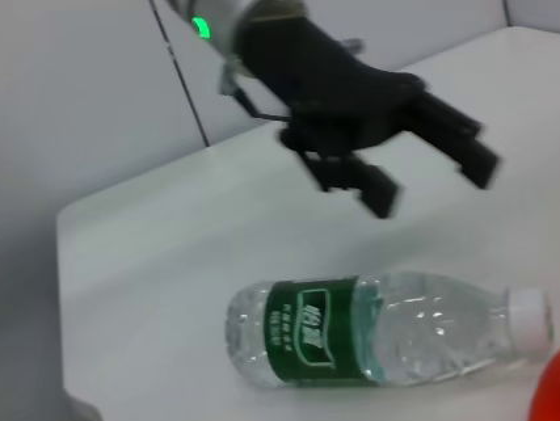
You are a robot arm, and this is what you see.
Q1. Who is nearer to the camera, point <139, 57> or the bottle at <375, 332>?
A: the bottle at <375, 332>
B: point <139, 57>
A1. A

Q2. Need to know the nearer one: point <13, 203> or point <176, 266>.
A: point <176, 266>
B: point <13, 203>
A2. A

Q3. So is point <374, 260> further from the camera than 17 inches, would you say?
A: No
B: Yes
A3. B

